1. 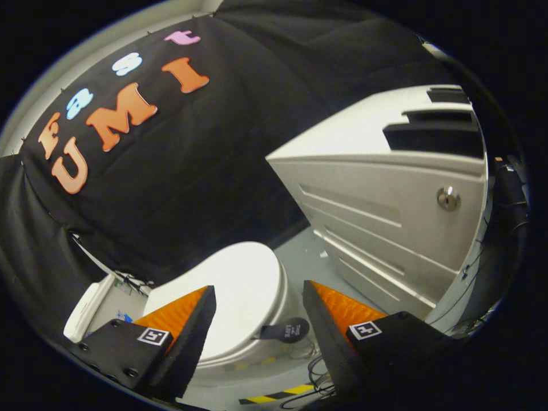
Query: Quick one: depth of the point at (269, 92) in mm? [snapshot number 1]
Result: 691 mm
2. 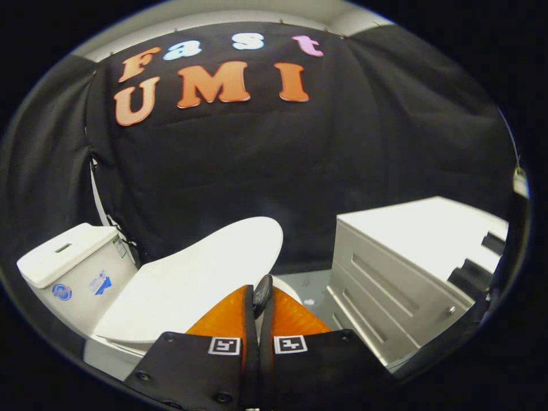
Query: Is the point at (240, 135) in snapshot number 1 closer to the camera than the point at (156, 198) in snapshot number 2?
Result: yep
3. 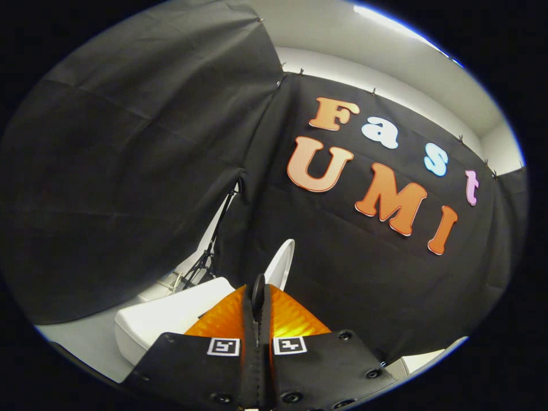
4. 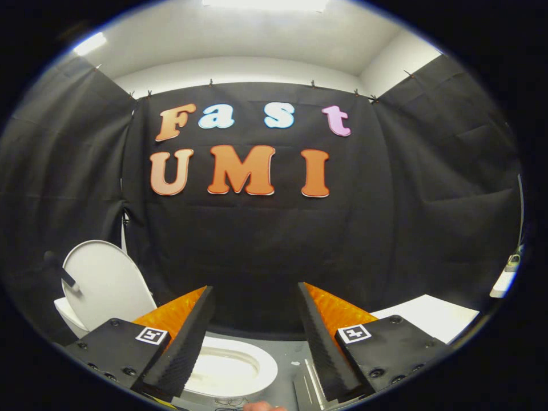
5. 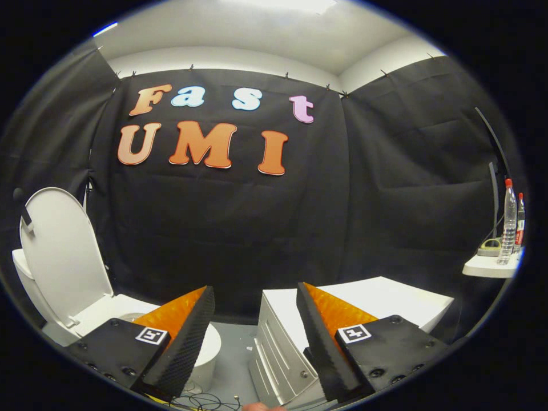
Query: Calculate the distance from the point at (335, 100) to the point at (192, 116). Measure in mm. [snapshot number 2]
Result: 771 mm
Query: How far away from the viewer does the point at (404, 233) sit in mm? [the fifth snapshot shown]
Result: 858 mm
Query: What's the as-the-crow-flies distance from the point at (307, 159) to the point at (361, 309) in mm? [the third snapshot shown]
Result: 1135 mm
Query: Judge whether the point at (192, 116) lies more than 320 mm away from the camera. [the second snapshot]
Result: yep
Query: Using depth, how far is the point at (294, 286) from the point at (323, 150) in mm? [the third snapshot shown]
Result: 986 mm
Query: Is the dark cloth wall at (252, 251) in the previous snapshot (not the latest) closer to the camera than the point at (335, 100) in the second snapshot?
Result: nope
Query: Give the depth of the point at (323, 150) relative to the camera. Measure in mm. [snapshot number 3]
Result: 1065 mm
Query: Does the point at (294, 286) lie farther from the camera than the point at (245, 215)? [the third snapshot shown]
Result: nope
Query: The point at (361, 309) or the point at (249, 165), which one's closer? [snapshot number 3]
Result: the point at (361, 309)
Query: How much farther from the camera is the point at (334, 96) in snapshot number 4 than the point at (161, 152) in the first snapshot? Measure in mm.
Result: 444 mm
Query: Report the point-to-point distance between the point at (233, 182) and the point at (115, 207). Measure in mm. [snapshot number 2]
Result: 902 mm
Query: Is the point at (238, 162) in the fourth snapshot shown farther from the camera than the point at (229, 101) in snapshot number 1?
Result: yep
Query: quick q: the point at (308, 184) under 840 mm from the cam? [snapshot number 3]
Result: nope
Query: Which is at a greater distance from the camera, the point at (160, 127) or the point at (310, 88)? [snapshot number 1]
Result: the point at (310, 88)
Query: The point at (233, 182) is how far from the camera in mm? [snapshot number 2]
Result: 919 mm
